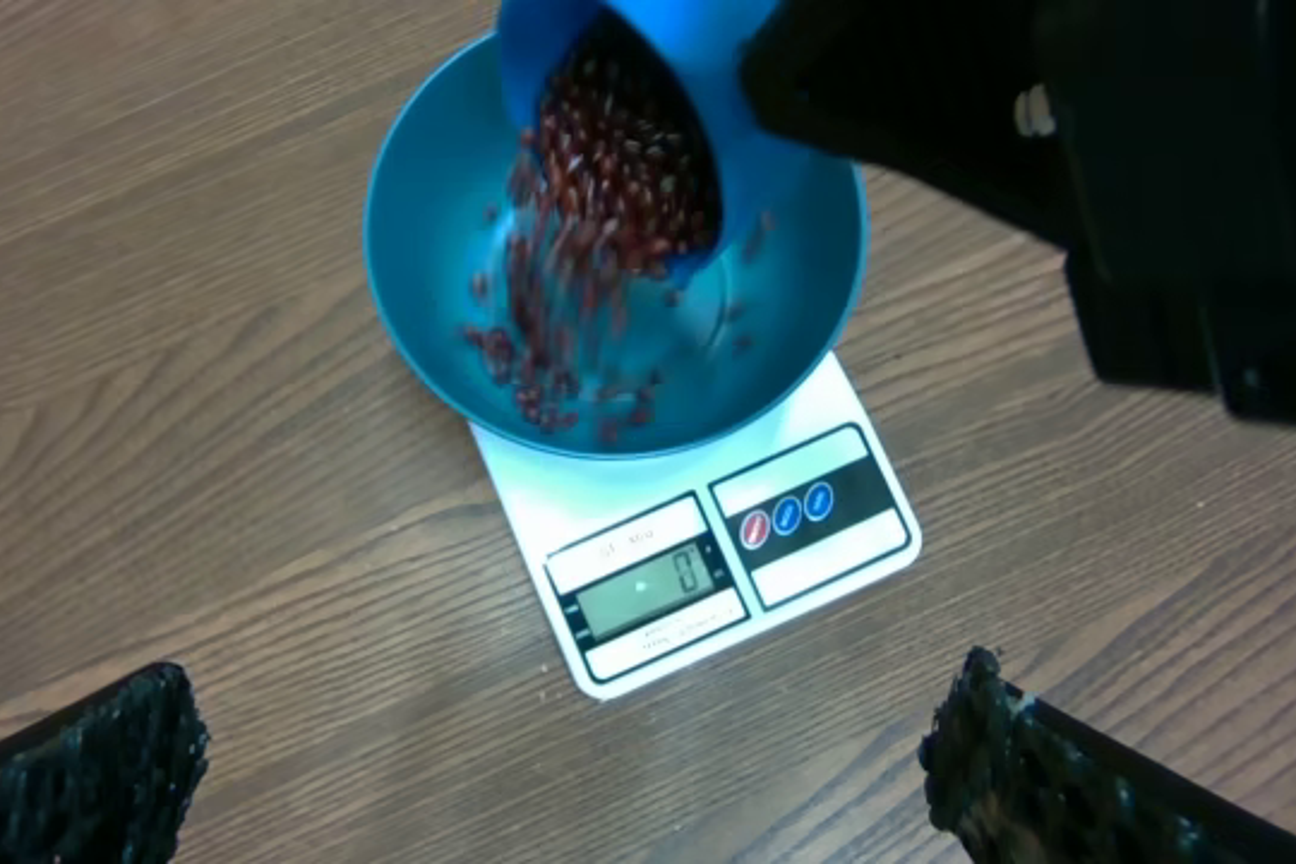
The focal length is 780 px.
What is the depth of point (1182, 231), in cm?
6.7
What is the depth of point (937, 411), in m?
0.345
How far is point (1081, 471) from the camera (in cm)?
33.6
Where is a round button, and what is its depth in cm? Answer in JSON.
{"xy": [822, 495], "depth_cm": 31.8}
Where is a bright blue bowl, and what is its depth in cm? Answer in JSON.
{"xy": [783, 286], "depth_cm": 30.4}
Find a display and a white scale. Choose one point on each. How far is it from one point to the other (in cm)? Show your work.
Display: pixel (651, 589), depth: about 31.3 cm
White scale: pixel (687, 548), depth: about 31.5 cm
Difference across the image: about 2.2 cm
Depth difference = 31.5 - 31.3 = 0.2 cm
Total distance = sqrt(difference across the image^2 + depth difference^2) = sqrt(2.2^2 + 0.2^2) = 2.2 cm
